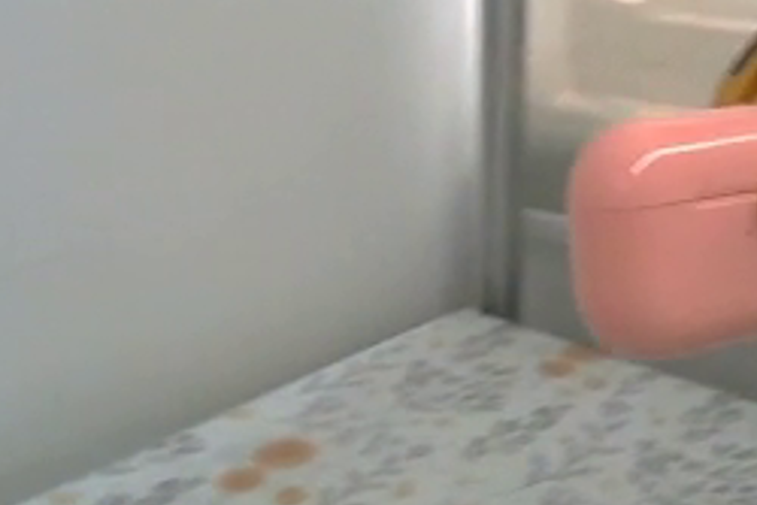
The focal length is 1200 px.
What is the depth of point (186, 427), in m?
0.842
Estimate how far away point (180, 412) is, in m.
0.836
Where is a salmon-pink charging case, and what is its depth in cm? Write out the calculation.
Pixel: (676, 264)
Opposite edges: (677, 117), (719, 346)
Apparent size = √((719 − 677)² + (346 − 117)²) = 233 px
Physical size ≈ 4.3 cm
Distance from the camera = focal length × physical size / apparent size = 1200 × 4.3 / 233 = 22.1 cm
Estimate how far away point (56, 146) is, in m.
0.728
